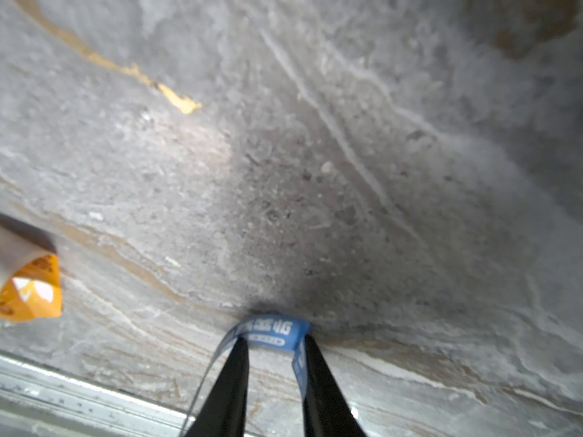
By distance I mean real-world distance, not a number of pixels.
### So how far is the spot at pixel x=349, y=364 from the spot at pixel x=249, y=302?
4.6 cm

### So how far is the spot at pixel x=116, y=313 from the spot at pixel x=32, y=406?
13.0 cm

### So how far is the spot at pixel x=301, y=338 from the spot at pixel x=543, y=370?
8.2 cm

